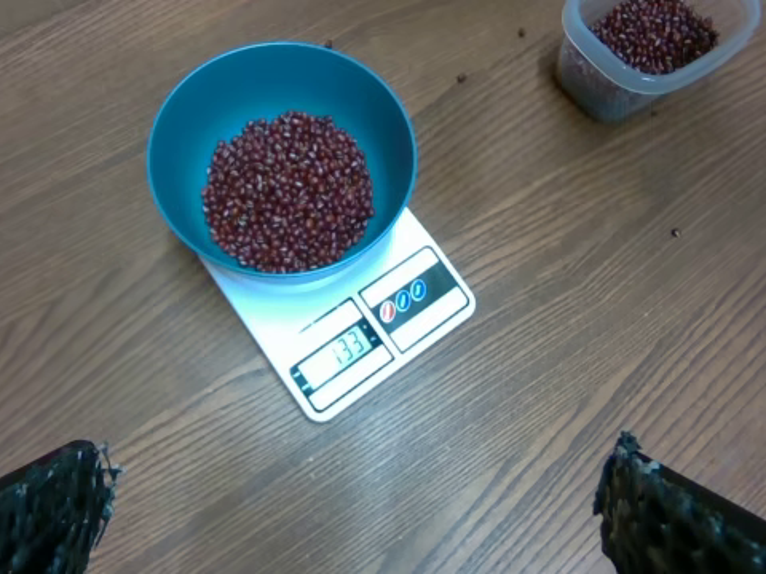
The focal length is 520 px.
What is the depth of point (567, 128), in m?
0.47
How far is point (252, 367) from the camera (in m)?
0.38
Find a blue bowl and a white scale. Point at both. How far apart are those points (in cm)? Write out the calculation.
Blue bowl: at (270, 78), depth: about 36.7 cm
White scale: at (342, 327), depth: about 37.5 cm
Gap in the image plane: about 18.4 cm
Depth gap = 37.5 - 36.7 = 0.8 cm
Straight-line distance = sqrt(gap in the image plane^2 + depth gap^2) = sqrt(18.4^2 + 0.8^2) = 18.4 cm
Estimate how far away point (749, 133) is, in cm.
47.7
